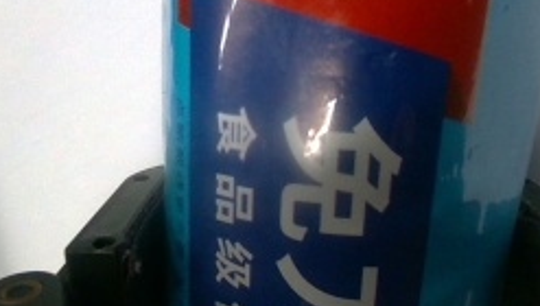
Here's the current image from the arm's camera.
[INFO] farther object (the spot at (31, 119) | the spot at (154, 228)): The spot at (31, 119)
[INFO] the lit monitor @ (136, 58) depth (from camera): No lit monitor visible
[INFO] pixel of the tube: (348, 189)
